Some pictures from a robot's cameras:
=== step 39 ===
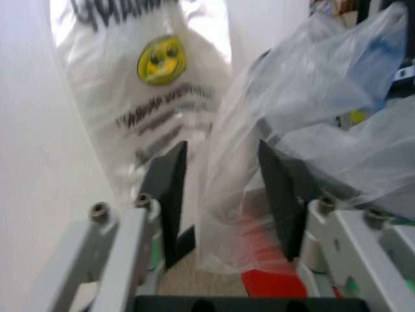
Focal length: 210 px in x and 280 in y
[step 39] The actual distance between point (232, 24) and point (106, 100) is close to 0.30 metres.
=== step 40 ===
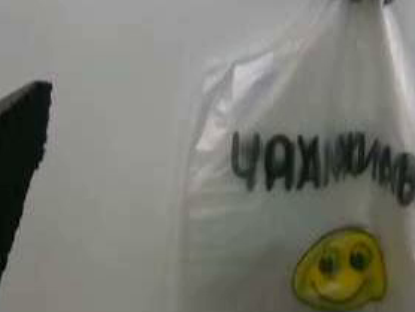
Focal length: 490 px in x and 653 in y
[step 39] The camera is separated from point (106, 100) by 0.35 metres.
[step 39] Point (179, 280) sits 0.50 metres from the camera.
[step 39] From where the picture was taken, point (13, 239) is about 0.33 metres away.
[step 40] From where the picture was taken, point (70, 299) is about 0.42 metres away.
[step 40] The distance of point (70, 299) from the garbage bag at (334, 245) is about 0.24 metres.
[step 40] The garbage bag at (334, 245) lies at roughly 0.45 metres from the camera.
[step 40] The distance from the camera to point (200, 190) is 0.41 metres.
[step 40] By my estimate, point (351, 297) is 0.47 metres from the camera.
